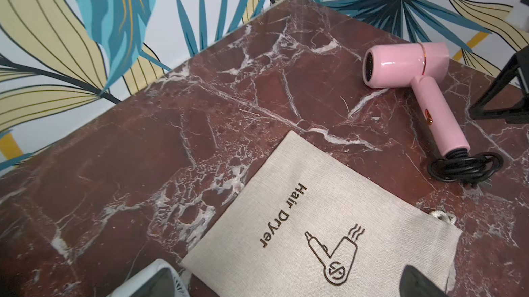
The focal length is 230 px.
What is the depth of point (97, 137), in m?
0.363
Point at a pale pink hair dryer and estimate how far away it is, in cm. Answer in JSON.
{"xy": [400, 65], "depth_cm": 36.4}
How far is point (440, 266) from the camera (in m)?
0.242
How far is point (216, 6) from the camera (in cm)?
48.9
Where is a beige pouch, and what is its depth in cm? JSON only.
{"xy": [305, 252], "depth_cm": 27.1}
